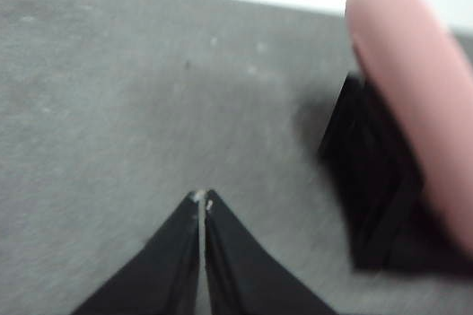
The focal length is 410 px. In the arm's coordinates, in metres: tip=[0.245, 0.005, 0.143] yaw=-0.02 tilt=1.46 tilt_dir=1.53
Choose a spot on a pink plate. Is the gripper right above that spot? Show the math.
Pink plate: pixel (420, 97)
Going straight down, the gripper lands: below the image
Gap right in the image ≈ 0.101 m
Gap up in the image ≈ 0.078 m
Image right, in the arm's axes = (cos(yaw), sin(yaw)) = (cos(-0.02), sin(-0.02)) = (1.000, -0.020)
Image up, in the arm's axes = (-sin(yaw), cos(yaw)) = (0.020, 1.000)
Move = gap right × image right + gap up × image up = 0.101 × (1.000, -0.020) + 0.078 × (0.020, 1.000) = (0.103, 0.076) m
Target = tip + move = (0.245, 0.005) + (0.103, 0.076) = (0.348, 0.081) m
Distance to move = √(0.103² + 0.076²) = 0.128 m
Lined up (within 0.02 m)? 0.128 ≥ 0.02, so no
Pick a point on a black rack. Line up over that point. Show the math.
Black rack: pixel (371, 178)
Going straight down, the gripper lands: below the image
Gap right in the image ≈ 0.121 m
Gap up in the image ≈ 0.120 m
Image right, in the arm's axes = (cos(yaw), sin(yaw)) = (cos(-0.02), sin(-0.02)) = (1.000, -0.020)
Image up, in the arm's axes = (-sin(yaw), cos(yaw)) = (0.020, 1.000)
Move = gap right × image right + gap up × image up = 0.121 × (1.000, -0.020) + 0.120 × (0.020, 1.000) = (0.123, 0.118) m
Target = tip + move = (0.245, 0.005) + (0.123, 0.118) = (0.368, 0.123) m
Distance to move = √(0.123² + 0.118²) = 0.170 m
Lined up to begin with (within 0.02 m)? 0.170 ≥ 0.02, so no
